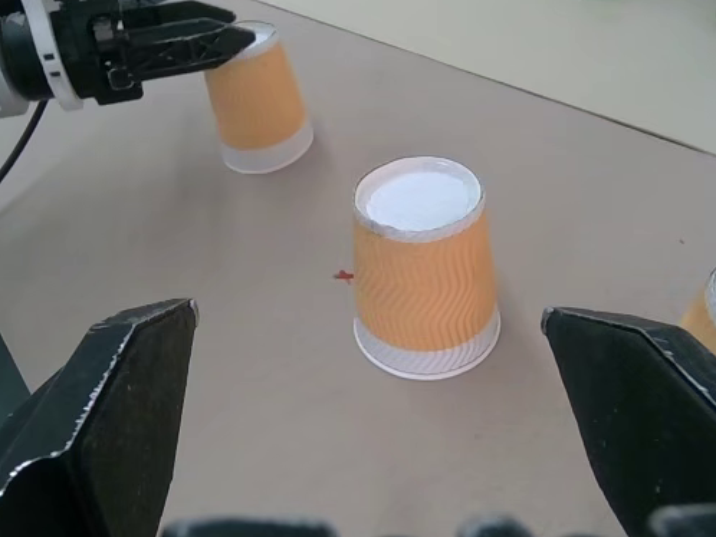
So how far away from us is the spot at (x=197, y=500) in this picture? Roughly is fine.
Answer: 238 mm
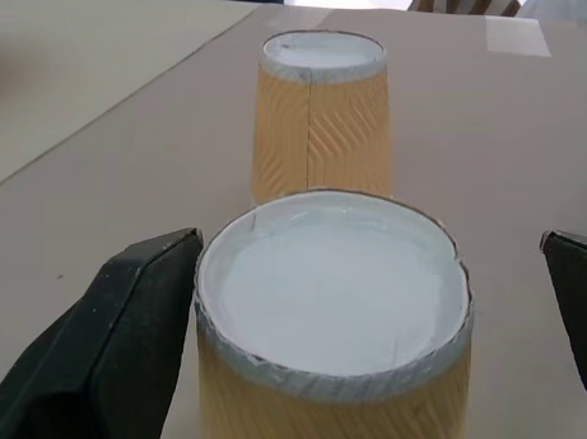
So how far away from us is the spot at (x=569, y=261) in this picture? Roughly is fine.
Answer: 89 mm
